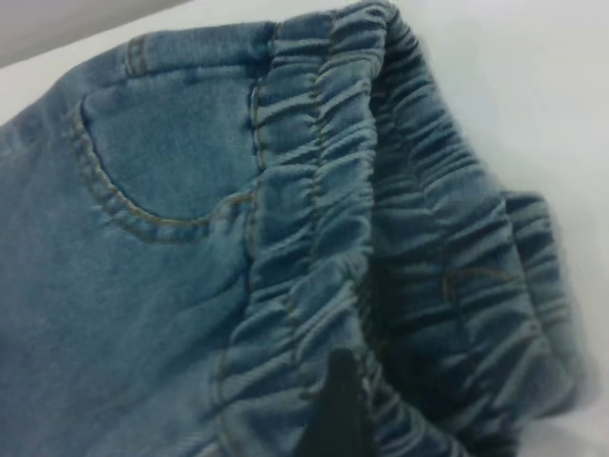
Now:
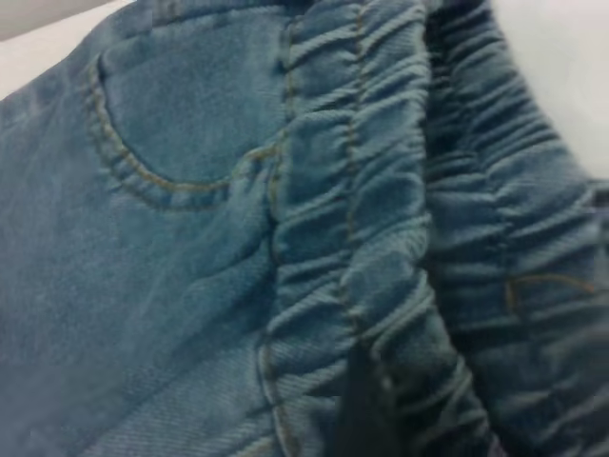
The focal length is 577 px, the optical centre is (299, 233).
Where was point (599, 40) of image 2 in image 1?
[495, 94]
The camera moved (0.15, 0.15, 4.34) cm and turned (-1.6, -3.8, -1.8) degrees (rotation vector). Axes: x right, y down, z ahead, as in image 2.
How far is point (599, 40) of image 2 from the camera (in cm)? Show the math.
Match in image 1: (495, 94)
Lens distortion: small
Corrected for the turn = (495, 94) rotated by (1.6, 3.8, 1.8) degrees = (545, 80)
Shift in x = 545 - 599 = -54 px
Pixels from centre = 545 - 299 = 246 px
Depth = (focal length × move right - pixels from centre × move ahead) / shift = (577 × 0.15 - 246 × 4.34) / (-54) = (86.55 - 1067.64) / (-54) = -981.09 / (-54) = 18.2 cm
